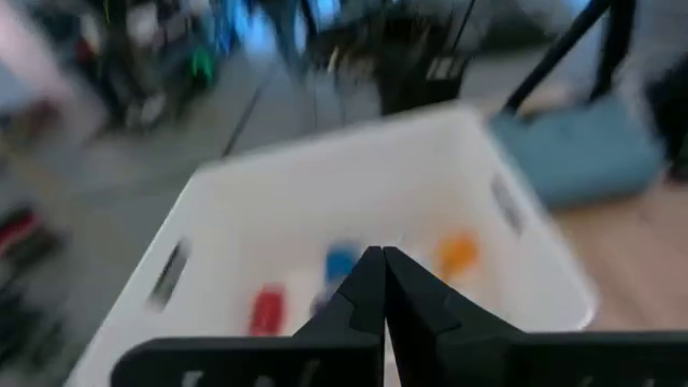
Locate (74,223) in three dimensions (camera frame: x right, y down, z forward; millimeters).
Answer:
(-1986, 193, 2513)

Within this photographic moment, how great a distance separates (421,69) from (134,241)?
220.1cm

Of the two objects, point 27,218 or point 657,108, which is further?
point 27,218

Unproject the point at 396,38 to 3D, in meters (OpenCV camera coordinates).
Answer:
(0.067, -0.214, 0.468)

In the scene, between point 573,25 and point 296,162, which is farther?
point 573,25

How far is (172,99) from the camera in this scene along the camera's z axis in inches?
152.08

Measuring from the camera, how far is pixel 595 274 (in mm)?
425

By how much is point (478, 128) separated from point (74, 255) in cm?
264.4

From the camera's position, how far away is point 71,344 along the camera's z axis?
1.62 m

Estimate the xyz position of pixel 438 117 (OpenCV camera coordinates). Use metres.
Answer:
(0.112, -0.097, 0.426)

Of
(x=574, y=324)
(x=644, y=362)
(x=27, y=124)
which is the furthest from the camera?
(x=27, y=124)

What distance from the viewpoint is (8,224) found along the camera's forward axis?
231.3 centimetres

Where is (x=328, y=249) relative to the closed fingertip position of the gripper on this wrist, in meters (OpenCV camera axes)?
(-0.039, 0.065, 0.443)

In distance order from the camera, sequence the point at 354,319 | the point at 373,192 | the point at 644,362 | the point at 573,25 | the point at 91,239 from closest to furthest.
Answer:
the point at 644,362, the point at 354,319, the point at 373,192, the point at 573,25, the point at 91,239

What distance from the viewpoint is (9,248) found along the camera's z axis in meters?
2.34

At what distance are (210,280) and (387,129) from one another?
281 mm

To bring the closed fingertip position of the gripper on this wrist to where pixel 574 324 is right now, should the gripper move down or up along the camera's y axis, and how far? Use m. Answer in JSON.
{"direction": "down", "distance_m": 0.066}

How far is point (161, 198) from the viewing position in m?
2.42

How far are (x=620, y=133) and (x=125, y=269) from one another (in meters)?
2.24

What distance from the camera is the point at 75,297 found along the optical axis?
6.209 ft

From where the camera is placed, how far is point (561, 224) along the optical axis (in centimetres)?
49.0

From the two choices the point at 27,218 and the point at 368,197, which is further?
the point at 27,218

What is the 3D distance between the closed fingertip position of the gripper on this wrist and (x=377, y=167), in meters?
0.37

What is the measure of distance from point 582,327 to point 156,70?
14.339 feet

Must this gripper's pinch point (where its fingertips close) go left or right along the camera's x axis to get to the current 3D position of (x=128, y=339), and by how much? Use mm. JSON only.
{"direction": "left", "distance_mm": 202}

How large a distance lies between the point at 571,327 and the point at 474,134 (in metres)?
0.26

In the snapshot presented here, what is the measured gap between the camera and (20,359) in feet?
5.44
